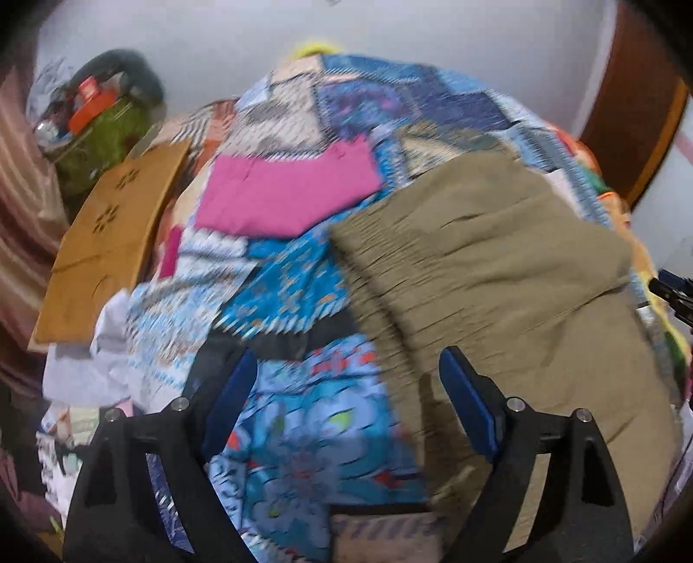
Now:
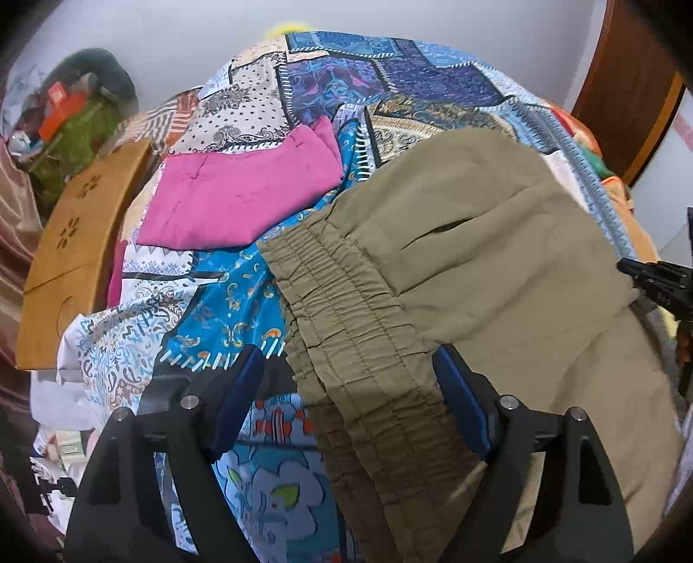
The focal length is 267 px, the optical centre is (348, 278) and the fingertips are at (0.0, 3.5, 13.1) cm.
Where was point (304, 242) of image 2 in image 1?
[367, 225]
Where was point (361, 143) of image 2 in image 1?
[393, 160]
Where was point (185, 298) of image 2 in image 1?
[242, 274]
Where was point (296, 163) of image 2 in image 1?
[338, 171]
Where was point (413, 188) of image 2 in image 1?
[443, 193]
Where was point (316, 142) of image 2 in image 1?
[356, 155]
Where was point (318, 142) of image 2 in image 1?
[357, 155]
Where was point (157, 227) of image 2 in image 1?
[213, 214]
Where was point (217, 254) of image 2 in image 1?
[269, 243]
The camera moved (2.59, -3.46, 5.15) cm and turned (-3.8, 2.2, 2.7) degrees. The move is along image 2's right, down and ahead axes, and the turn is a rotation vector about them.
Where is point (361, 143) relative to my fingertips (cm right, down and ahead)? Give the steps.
In image 1: (393, 160)
Lens distortion: too large to triangulate
Estimated depth ≈ 26.3 cm
Right of the camera ≈ 1.4 cm
Down from the camera ≈ -14.6 cm
Offset = (right, down, depth) - fingertips = (1.4, -14.6, 26.3) - (0.0, 3.5, 13.1) = (1.4, -18.1, 13.2) cm
Between the fingers? no
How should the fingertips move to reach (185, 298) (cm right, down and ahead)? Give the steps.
In image 1: (242, 274)
Lens distortion: too large to triangulate
Estimated depth ≈ 21.2 cm
Right of the camera ≈ -15.0 cm
Down from the camera ≈ 1.8 cm
Offset = (right, down, depth) - fingertips = (-15.0, 1.8, 21.2) - (0.0, 3.5, 13.1) = (-15.0, -1.7, 8.1) cm
Between the fingers? no
